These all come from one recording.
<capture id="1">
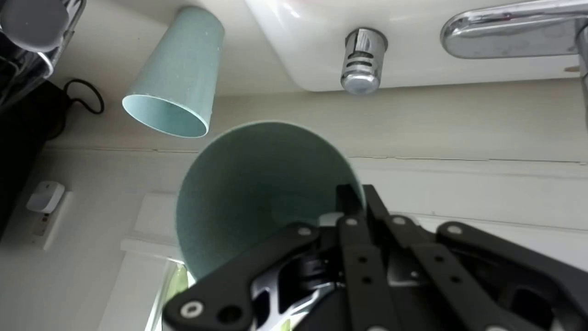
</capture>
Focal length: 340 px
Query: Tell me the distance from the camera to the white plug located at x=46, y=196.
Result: roughly 25.4 inches
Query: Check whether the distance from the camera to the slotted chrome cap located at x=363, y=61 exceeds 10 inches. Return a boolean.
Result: true
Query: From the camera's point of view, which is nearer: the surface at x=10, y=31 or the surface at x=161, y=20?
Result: the surface at x=10, y=31
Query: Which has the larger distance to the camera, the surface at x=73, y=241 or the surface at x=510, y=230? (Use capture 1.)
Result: the surface at x=73, y=241
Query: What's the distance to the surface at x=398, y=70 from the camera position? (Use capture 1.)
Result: roughly 15.4 inches
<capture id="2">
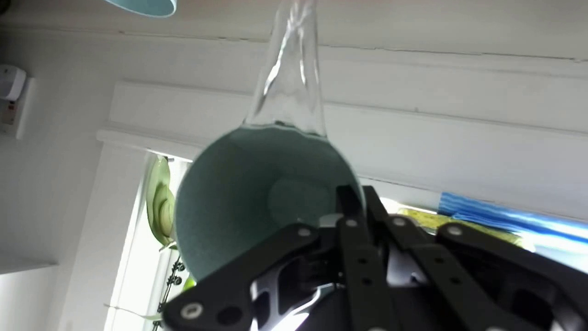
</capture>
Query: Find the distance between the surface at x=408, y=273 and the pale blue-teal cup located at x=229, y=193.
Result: roughly 4.6 inches
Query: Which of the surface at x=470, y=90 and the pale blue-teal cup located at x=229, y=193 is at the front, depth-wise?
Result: the pale blue-teal cup located at x=229, y=193
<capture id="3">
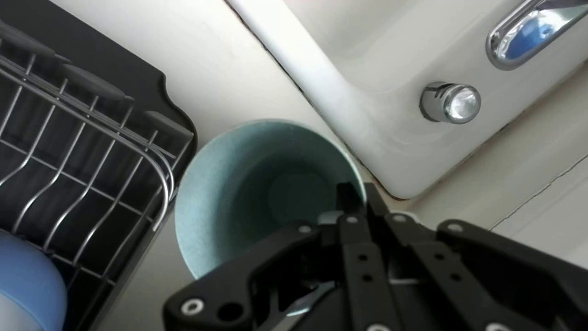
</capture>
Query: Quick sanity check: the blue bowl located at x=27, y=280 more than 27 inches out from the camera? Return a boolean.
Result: false
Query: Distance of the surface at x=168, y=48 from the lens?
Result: roughly 14.3 inches
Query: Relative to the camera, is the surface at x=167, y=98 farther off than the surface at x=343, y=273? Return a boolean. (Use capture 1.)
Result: true
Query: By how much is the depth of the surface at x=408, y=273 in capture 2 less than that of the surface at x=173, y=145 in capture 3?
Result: 9.5 inches
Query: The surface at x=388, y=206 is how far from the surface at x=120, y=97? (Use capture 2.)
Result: roughly 17.3 inches
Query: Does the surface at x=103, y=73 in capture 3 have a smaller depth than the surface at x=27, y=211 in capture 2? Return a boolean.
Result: true
